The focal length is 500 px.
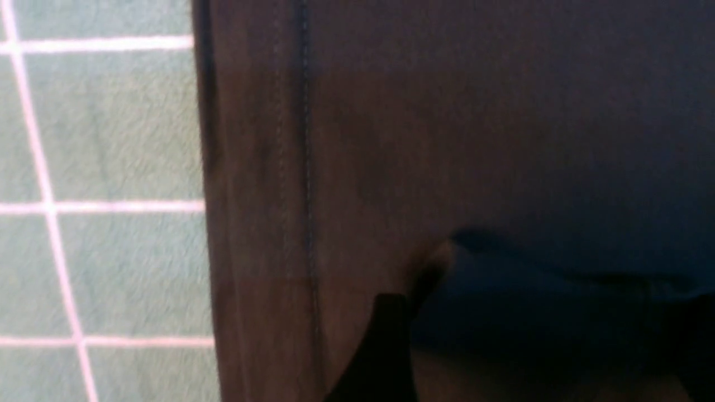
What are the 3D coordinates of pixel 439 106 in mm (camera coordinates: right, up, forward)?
(19, 24, 118)

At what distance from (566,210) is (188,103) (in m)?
0.095

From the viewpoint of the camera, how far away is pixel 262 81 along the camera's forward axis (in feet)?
0.389

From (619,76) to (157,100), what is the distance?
0.352 ft

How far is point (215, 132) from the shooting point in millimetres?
123

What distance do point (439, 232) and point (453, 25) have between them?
0.049 m

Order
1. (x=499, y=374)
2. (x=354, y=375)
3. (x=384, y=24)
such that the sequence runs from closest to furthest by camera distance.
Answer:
(x=354, y=375), (x=384, y=24), (x=499, y=374)

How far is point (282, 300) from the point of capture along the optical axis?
0.446ft

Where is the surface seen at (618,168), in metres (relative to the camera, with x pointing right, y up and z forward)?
(0.061, 0.009, 0.119)

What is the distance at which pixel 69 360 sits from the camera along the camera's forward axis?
147mm

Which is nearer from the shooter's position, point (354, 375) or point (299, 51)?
point (354, 375)

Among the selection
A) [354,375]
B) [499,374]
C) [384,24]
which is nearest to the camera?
[354,375]

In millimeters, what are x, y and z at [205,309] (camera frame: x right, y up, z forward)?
(-42, -28, 139)

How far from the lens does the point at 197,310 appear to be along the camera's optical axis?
0.139 m

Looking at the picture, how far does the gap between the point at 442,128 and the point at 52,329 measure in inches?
4.80

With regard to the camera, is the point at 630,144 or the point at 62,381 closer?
the point at 630,144

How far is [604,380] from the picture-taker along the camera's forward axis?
0.130 meters

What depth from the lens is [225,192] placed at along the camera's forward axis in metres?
0.128

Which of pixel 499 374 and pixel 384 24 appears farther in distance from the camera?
pixel 499 374

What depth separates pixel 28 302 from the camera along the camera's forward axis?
0.142 m

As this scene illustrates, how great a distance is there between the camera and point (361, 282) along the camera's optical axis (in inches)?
5.22

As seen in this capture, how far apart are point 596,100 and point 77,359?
155mm

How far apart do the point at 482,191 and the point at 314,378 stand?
0.232 feet
